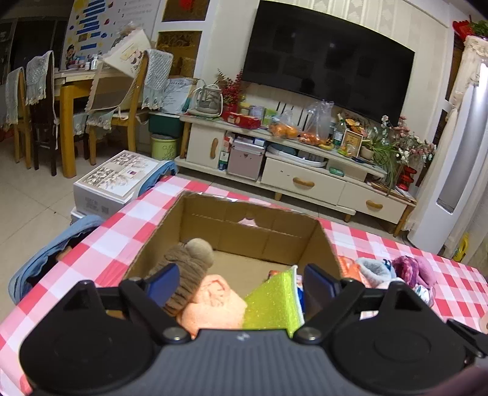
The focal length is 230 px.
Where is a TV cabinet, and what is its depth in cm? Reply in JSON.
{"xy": [305, 173], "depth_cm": 137.1}
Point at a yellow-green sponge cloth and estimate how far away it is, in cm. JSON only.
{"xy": [274, 301], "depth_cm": 22.7}
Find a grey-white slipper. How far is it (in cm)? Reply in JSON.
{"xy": [373, 270], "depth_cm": 36.6}
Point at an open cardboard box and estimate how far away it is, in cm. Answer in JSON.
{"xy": [262, 234], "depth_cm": 35.1}
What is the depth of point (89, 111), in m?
1.178
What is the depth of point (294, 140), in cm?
133.0
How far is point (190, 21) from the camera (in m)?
1.246
